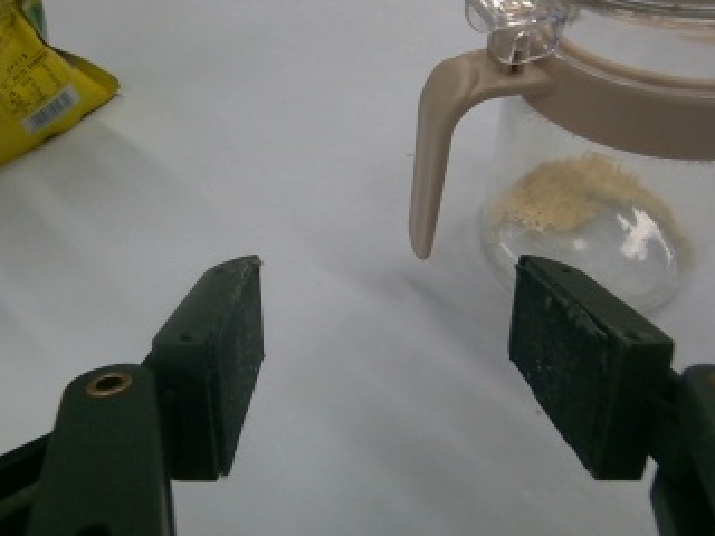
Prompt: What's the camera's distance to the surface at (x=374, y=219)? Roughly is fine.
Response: 214 millimetres

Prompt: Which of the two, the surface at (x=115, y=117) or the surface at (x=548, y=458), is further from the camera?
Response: the surface at (x=115, y=117)

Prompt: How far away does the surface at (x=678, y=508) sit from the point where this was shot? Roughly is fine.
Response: 64 millimetres

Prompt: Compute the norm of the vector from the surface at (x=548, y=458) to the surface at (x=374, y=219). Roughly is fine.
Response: 115 millimetres

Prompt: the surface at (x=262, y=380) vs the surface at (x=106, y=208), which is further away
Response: the surface at (x=106, y=208)

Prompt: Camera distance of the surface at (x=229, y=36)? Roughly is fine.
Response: 326 millimetres

